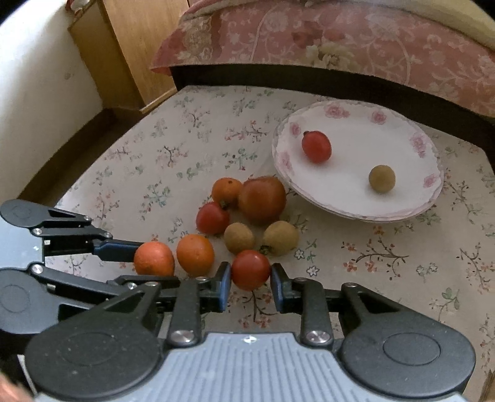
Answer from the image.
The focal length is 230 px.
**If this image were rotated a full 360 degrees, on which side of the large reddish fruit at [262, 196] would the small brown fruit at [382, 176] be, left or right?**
right

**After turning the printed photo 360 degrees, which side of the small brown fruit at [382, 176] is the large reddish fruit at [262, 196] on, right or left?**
left

